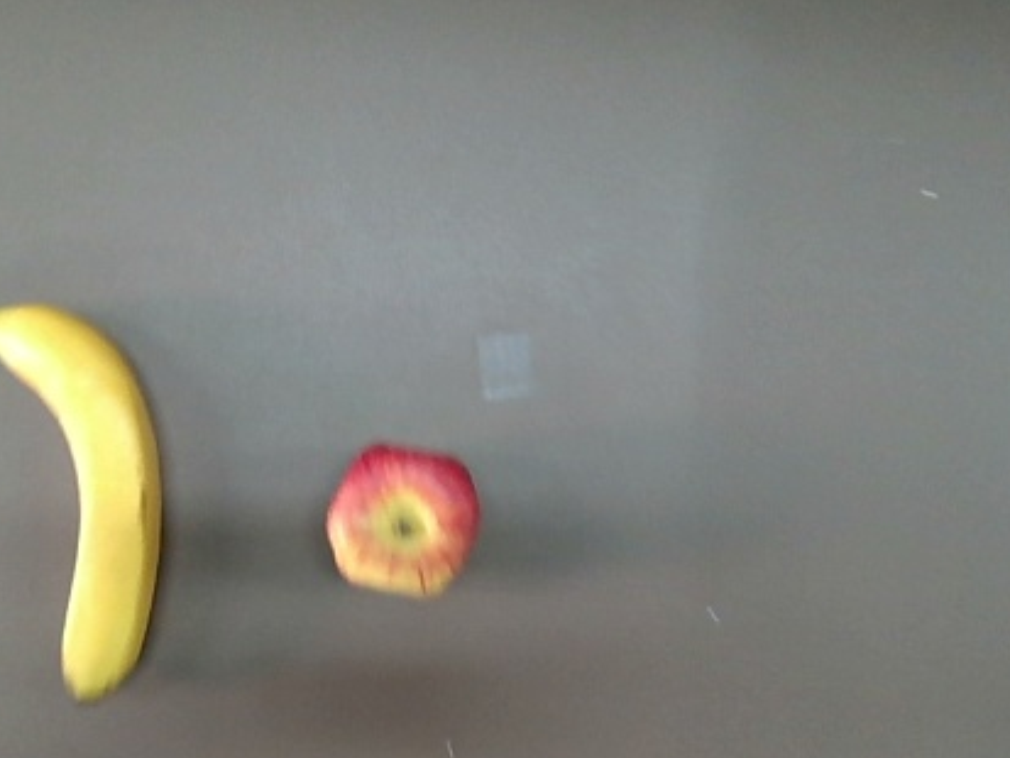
Width-wise, the apple comes in at 2.6 inches.
From the viewpoint of this photo, the banana is 16.6 inches away.
In this image, the depth of the apple is roughly 15.9 inches.
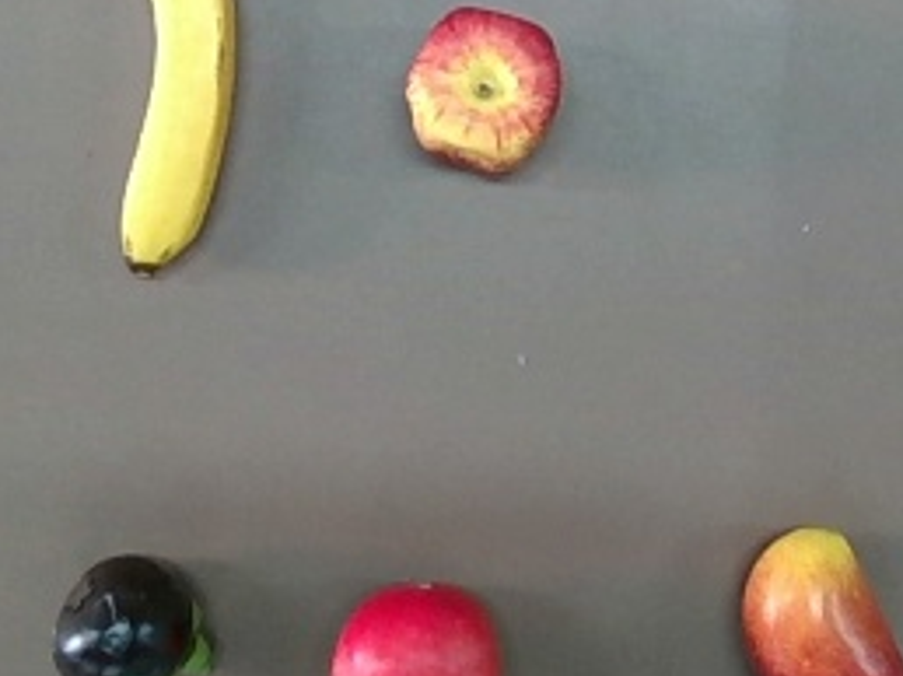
From the viewpoint of this photo, the apple is 22.6 inches away.
In this image, the depth of the elongated red-yellow fruit at (824, 653) is roughly 23.3 inches.
